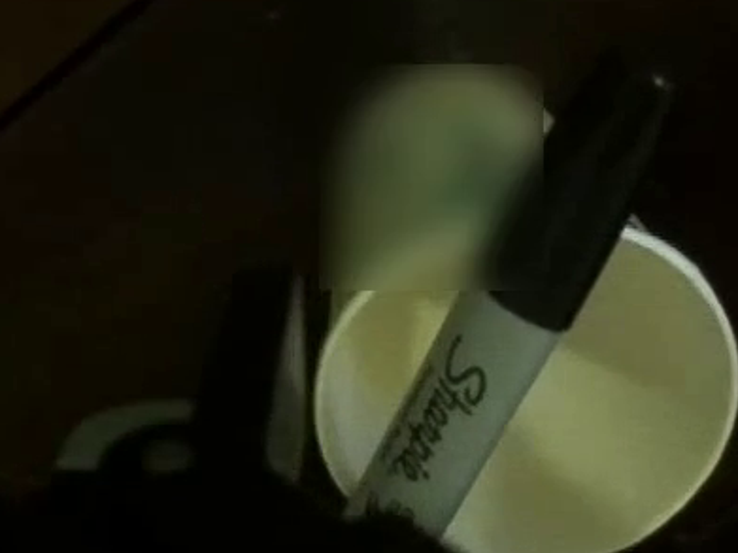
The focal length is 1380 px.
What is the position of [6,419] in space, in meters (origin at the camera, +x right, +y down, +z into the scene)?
(-0.104, 0.041, 0.410)

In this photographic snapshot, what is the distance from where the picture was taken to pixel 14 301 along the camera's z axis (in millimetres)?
390

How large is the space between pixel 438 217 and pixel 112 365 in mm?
165

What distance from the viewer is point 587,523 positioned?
0.311 m

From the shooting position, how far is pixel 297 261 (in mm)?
390

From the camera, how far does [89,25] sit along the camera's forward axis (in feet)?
1.153

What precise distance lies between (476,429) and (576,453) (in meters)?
0.054

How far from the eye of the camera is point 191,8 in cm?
35.0

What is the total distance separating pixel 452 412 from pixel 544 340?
0.080 ft

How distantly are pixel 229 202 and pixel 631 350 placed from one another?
13.0 cm

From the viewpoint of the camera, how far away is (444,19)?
35.7 cm

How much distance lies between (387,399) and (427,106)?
0.289 feet

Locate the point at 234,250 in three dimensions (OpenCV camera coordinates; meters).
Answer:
(-0.037, -0.008, 0.387)

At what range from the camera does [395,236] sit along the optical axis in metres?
0.279

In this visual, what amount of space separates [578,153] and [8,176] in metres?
0.185

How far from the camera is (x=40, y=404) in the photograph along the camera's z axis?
40.8 cm

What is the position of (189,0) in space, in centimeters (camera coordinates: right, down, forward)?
(-4.5, -7.0, 34.9)

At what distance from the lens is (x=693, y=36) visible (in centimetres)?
36.6
